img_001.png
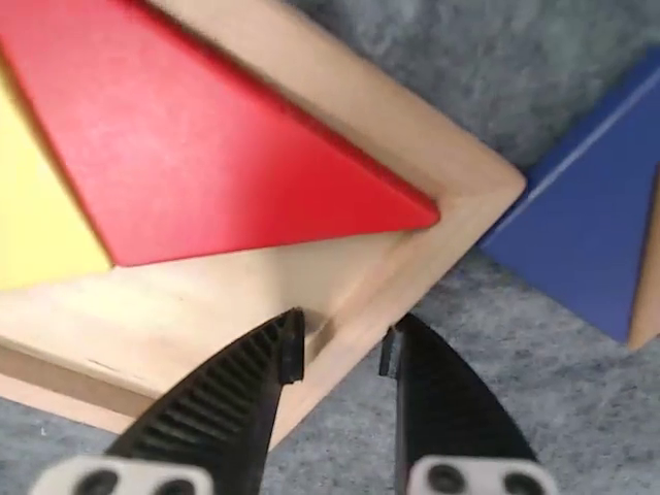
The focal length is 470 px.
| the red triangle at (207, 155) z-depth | 10.0 cm. |
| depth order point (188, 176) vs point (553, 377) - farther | Point (553, 377). |
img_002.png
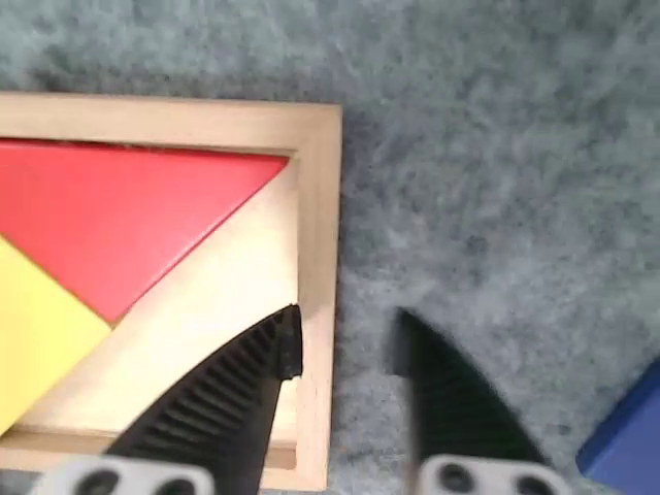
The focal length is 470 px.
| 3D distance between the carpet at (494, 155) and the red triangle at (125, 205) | 10.2 cm. |
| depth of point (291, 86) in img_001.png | 9.4 cm. |
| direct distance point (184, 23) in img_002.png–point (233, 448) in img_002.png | 10.2 cm. |
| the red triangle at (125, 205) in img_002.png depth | 13.0 cm. |
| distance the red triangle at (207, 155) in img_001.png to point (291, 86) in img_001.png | 2.3 cm. |
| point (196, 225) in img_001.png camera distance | 11.1 cm. |
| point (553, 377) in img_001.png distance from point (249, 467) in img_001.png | 10.7 cm. |
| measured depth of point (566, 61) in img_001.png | 9.4 cm. |
